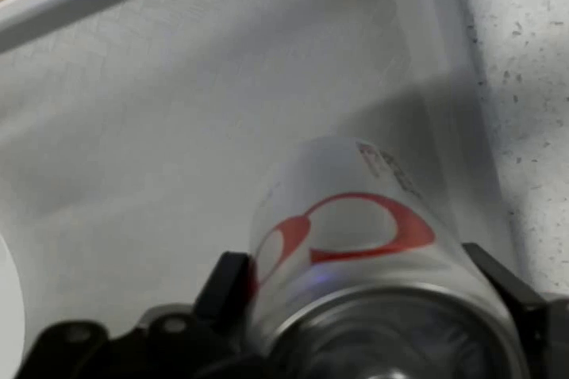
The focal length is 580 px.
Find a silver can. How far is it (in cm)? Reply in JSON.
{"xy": [346, 227], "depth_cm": 14.0}
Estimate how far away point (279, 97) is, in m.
0.26
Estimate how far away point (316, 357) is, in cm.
12.3
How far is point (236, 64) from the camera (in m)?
0.26
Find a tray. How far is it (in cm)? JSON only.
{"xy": [172, 101], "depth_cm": 26.8}
